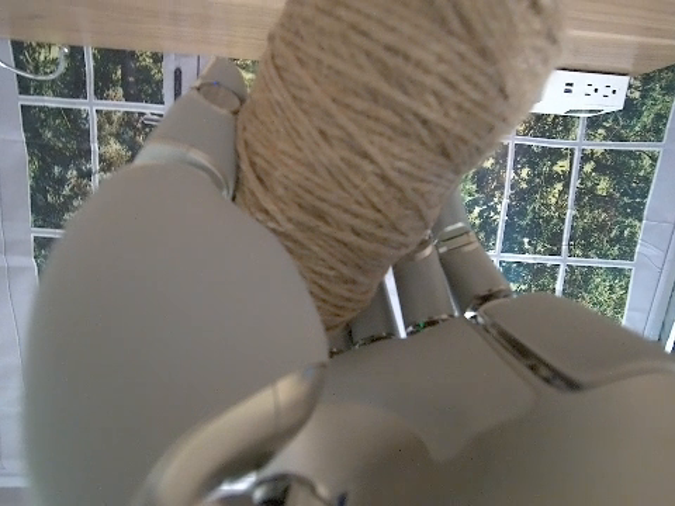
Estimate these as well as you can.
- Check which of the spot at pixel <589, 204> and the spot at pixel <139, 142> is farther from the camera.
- the spot at pixel <589, 204>
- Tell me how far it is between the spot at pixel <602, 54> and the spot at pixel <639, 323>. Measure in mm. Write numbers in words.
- four hundred eighty-eight millimetres
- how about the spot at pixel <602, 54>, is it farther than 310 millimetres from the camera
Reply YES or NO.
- YES
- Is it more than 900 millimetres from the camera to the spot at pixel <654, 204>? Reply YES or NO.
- NO
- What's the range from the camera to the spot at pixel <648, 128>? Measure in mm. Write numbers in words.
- five hundred ninety-nine millimetres
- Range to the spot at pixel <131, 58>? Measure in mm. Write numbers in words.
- four hundred ninety millimetres
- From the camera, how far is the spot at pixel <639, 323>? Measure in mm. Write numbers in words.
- six hundred fifty-seven millimetres
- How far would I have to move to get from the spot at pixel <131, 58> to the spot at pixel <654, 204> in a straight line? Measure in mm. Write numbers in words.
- nine hundred fifty-one millimetres
